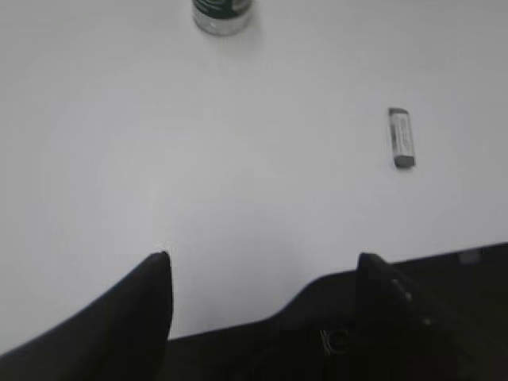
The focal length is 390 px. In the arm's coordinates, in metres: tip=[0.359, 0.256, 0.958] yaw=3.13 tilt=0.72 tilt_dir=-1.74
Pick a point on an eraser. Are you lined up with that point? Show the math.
Eraser: pixel (402, 137)
Spot straight below the gripper: (223, 305)
Error right in the picture ≈ 0.159 m
Error up in the picture ≈ 0.149 m
Picture right, in the arm's axes = (cos(yaw), sin(yaw)) = (cos(3.13), sin(3.13)) = (-1.000, 0.012)
Picture up, in the arm's axes = (-sin(yaw), cos(yaw)) = (-0.012, -1.000)
Move = error right · picture right + error up · picture up = 0.159 · (-1.000, 0.012) + 0.149 · (-0.012, -1.000) = (-0.161, -0.147) m
Target = tip + move = (0.359, 0.256) + (-0.161, -0.147) = (0.198, 0.109) m
Distance to move = √((-0.161)² + (-0.147)²) = 0.218 m
Lined up (within 0.02 m)? 0.218 ≥ 0.02, so no
